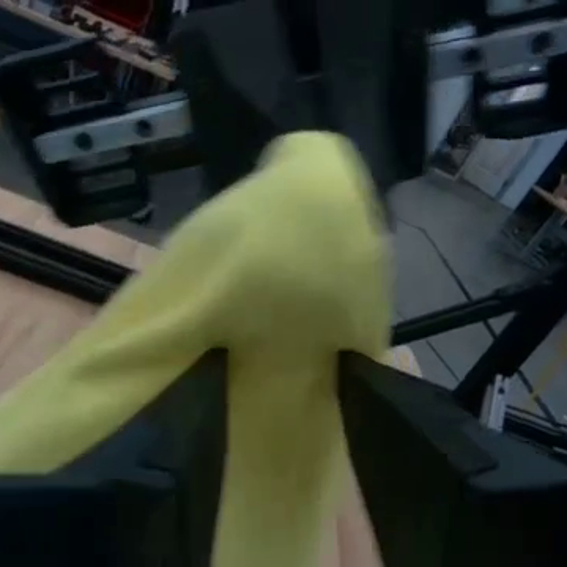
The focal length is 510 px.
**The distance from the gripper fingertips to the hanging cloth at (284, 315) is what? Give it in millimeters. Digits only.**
16

